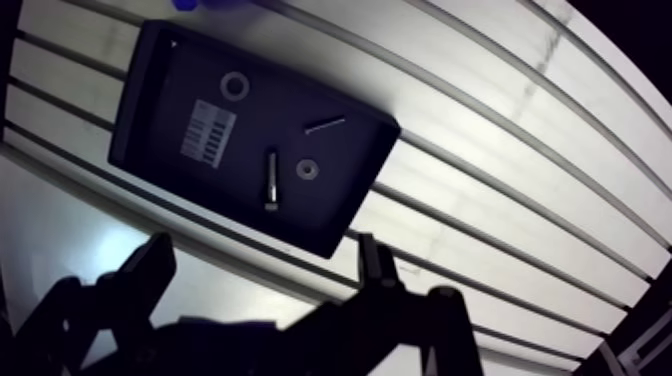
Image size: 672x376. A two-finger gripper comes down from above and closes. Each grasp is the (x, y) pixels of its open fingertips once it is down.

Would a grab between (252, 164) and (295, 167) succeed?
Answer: Yes

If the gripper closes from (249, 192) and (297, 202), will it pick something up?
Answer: Yes

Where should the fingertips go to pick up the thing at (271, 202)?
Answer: [[249, 183], [295, 182]]

